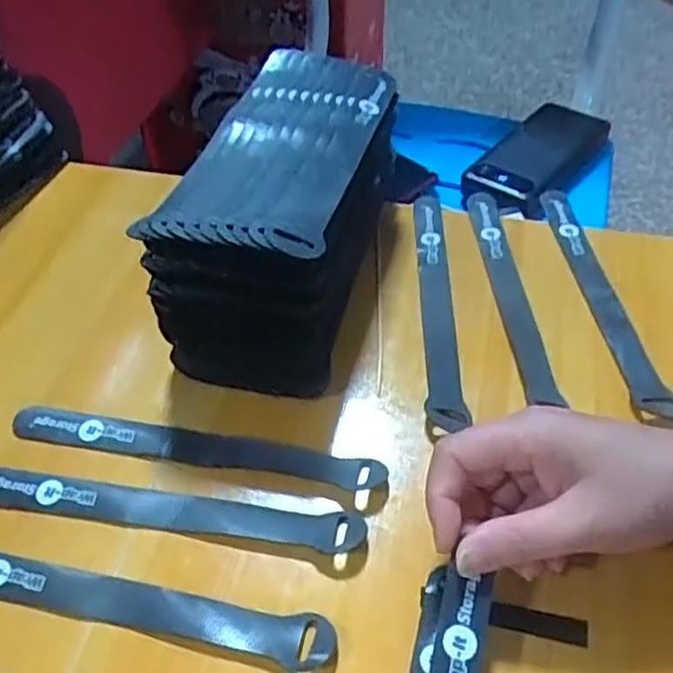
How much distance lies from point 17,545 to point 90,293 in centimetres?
16.5

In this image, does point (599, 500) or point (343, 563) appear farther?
point (343, 563)

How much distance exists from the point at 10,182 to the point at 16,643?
383mm

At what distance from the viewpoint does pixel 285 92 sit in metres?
0.457

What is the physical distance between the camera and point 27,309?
0.447 meters

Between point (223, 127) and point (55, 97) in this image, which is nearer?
point (223, 127)

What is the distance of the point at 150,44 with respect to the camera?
4.110ft

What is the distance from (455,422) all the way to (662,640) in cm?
13.3

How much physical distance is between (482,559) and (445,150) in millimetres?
601

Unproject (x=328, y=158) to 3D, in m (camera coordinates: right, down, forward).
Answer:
(-0.004, -0.097, 0.377)

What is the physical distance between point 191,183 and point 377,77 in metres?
0.184

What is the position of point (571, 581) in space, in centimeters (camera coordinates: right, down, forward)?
(10.4, 10.8, 30.7)

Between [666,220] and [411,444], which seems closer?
[411,444]

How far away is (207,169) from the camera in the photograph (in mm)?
367

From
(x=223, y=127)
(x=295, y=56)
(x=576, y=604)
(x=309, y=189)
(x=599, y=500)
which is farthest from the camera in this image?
(x=295, y=56)

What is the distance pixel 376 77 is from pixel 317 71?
0.132ft

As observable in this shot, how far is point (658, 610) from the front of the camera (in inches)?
11.77

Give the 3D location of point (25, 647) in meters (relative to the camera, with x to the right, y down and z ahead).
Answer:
(-0.137, 0.137, 0.306)

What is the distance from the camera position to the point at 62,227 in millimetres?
497

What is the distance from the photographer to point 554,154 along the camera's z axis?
27.61 inches

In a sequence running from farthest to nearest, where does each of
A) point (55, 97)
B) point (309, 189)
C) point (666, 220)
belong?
point (666, 220), point (55, 97), point (309, 189)

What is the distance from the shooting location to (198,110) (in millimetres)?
1602

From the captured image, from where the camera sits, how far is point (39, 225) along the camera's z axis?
0.509 metres
